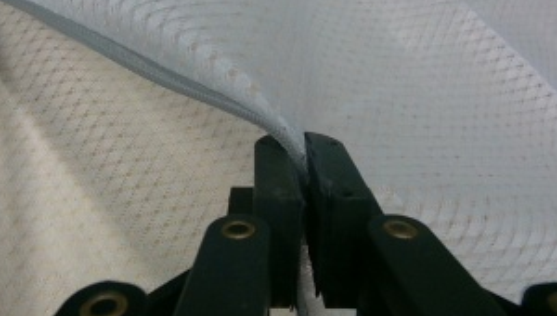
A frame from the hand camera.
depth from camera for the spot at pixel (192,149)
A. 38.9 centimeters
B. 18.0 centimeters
B.

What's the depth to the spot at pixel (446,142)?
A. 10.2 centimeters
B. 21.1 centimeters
B.

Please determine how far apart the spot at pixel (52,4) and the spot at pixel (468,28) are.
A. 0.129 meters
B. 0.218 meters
B.

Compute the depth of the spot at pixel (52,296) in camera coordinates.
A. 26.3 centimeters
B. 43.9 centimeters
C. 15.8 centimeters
C.

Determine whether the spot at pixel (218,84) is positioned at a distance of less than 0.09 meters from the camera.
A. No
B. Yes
A.

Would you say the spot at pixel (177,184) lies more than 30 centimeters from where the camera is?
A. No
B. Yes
A.

